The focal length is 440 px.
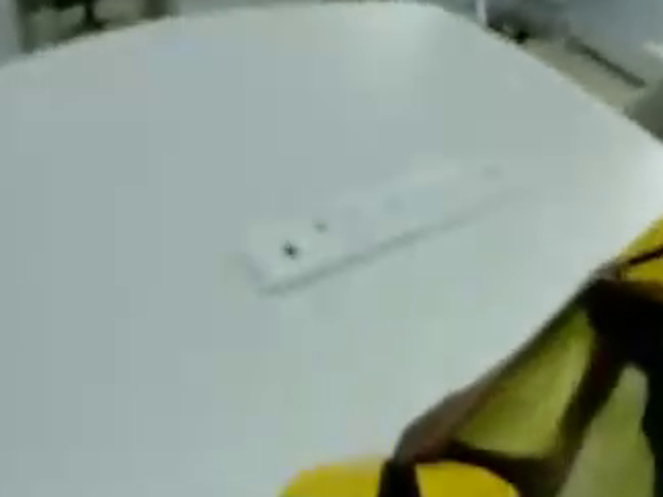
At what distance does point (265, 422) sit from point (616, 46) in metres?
5.104

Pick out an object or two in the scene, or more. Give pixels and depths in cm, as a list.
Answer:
- white table (29,304): 25.1 cm
- long white socket strip (368,218): 34.7 cm
- yellow garment (551,389): 15.7 cm

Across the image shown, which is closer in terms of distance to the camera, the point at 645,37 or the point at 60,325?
the point at 60,325

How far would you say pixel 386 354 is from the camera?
0.863 ft

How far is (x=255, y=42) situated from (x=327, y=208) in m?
0.381

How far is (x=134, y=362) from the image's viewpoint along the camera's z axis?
237 millimetres

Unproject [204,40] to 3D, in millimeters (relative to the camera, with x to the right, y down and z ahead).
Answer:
(-197, -308, 581)

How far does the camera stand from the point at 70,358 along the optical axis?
23.1 centimetres

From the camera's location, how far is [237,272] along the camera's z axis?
0.967ft

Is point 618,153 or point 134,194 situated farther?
point 618,153

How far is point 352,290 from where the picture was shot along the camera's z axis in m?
0.296

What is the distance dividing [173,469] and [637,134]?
2.597 feet

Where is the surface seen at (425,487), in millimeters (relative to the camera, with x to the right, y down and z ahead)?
(19, 52, 83)

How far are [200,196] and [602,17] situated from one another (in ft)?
16.556

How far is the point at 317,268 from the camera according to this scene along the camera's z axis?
306mm

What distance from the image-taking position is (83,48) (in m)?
0.548

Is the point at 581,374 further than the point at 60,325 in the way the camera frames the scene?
No

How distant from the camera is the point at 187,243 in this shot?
0.306m
